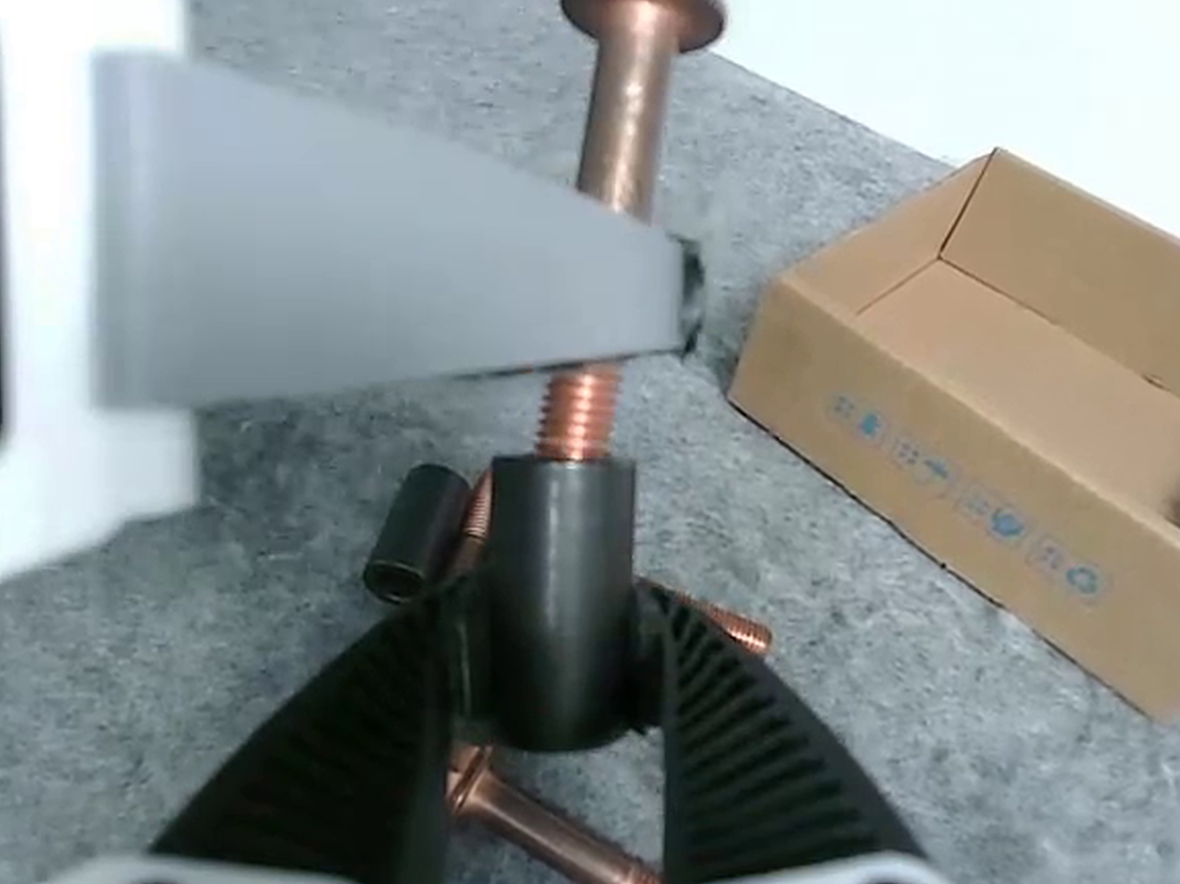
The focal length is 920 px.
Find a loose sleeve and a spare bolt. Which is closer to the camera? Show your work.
Loose sleeve: at (410, 539), depth ~ 22.8 cm
Spare bolt: at (540, 833), depth ~ 18.8 cm
Comparison: 18.8 < 22.8
Closer to the camera: spare bolt
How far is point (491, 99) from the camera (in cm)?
42.4
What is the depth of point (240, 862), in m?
0.073
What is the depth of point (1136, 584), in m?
0.227
